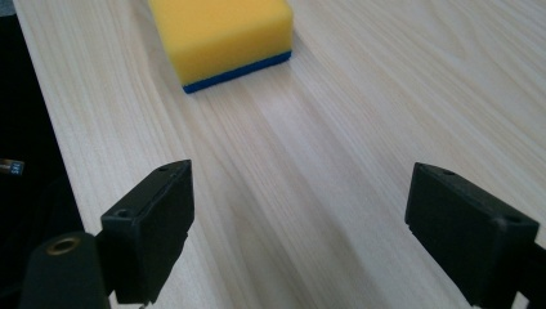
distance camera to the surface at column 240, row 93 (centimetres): 17
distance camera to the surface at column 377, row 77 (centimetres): 17
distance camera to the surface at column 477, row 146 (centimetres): 15
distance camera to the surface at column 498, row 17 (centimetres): 19
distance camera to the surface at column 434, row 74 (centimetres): 17
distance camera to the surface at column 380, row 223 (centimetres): 13
